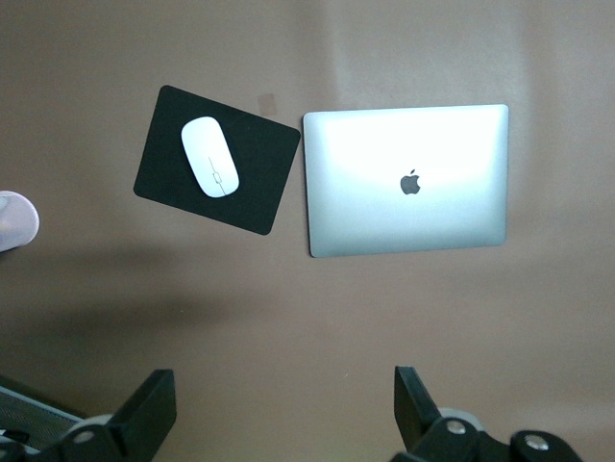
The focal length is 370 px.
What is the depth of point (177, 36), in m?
0.508
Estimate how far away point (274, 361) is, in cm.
59.3
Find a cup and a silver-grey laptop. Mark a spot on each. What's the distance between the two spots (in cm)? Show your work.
Cup: pixel (20, 221), depth ≈ 51.4 cm
Silver-grey laptop: pixel (405, 180), depth ≈ 55.2 cm
Difference across the image ≈ 54.7 cm
Depth difference = 55.2 - 51.4 = 3.8 cm
Total distance = √(difference across the image² + depth difference²) = √(54.7² + 3.8²) = 54.8 cm
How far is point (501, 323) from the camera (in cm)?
60.3
